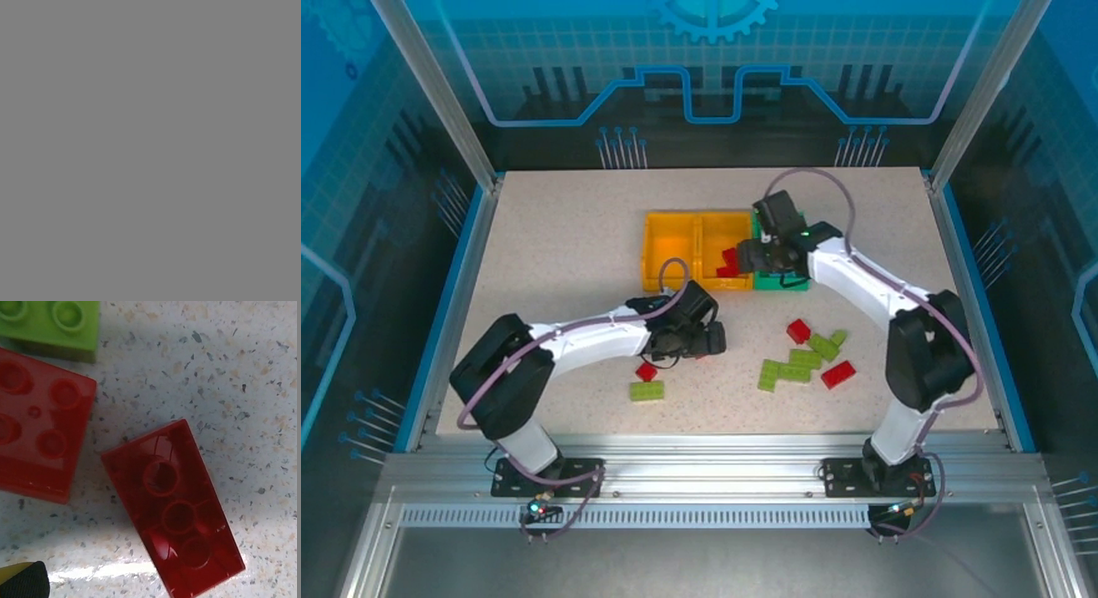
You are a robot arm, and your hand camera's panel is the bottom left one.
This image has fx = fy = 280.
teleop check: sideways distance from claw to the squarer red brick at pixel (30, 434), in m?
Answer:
0.05 metres to the left
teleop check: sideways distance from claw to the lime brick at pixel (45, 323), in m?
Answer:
0.04 metres to the left
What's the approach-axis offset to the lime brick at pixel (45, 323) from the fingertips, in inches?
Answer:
1 inch
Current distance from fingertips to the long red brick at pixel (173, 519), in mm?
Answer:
21 millimetres
